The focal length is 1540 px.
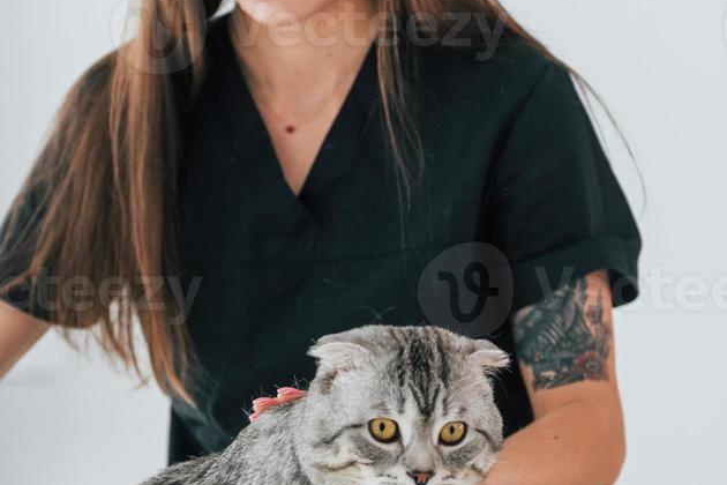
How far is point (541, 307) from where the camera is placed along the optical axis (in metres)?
1.25

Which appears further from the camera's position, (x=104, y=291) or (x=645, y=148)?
(x=645, y=148)

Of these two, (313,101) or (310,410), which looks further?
(313,101)

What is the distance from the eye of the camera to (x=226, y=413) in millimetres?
1358

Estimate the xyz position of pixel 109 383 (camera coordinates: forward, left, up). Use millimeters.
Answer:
(3685, 616, -342)

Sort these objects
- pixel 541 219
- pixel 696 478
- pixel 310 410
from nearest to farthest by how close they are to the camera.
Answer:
pixel 310 410, pixel 541 219, pixel 696 478

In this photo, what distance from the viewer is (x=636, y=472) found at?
129 inches

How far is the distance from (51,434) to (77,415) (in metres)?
0.09

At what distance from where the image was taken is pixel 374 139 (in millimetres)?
1375

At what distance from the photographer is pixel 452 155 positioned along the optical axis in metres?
1.34

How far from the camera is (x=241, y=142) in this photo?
1388 mm

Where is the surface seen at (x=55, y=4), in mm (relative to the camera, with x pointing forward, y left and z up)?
(3823, 766, 594)

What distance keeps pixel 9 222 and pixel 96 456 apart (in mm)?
2364

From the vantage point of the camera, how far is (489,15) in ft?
4.41

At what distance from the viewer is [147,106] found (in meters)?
1.35

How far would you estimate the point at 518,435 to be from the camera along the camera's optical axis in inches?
44.7

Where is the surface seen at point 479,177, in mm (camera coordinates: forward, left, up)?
(1323, -97, 55)

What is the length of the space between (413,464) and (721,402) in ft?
7.90

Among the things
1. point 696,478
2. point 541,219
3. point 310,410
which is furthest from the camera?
point 696,478

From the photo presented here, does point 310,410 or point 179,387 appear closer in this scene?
point 310,410

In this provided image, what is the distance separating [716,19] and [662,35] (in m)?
0.11

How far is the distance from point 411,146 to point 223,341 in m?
0.24

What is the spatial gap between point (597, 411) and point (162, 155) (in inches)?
17.3
